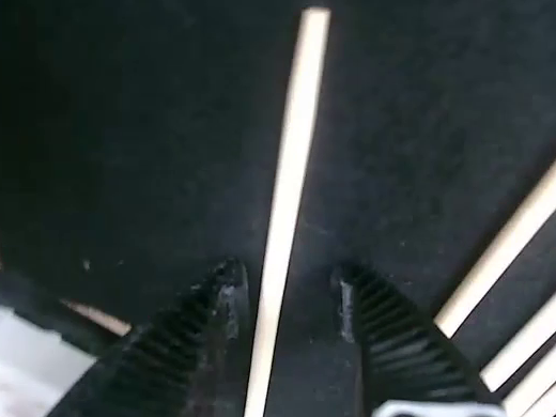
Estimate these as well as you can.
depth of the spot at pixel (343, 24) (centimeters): 8.9
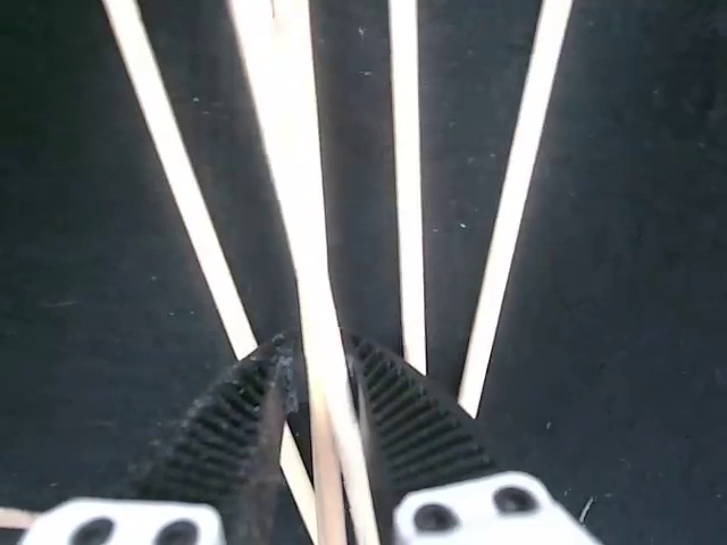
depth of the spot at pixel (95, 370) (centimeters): 13.0
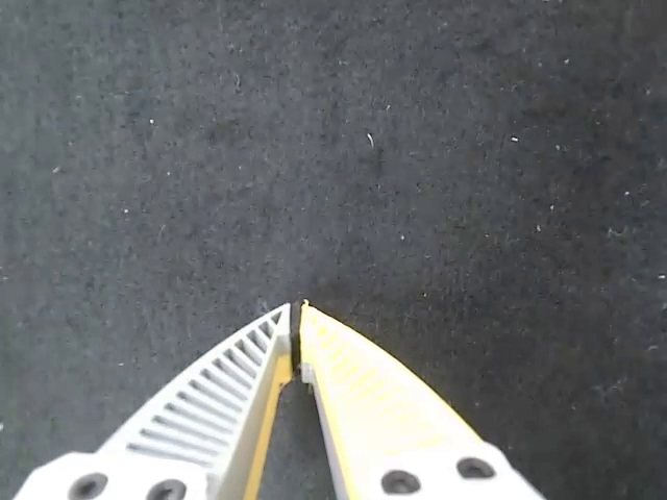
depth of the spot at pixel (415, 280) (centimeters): 13.8
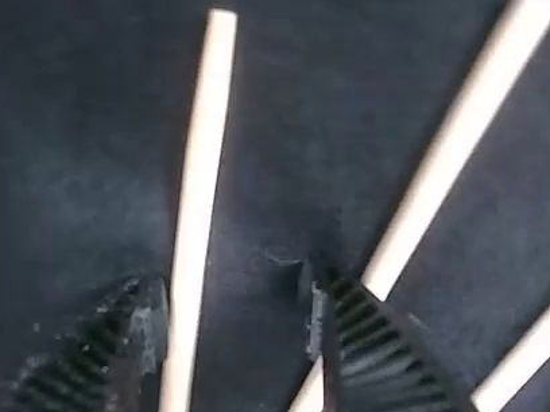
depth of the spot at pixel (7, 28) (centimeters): 9.9
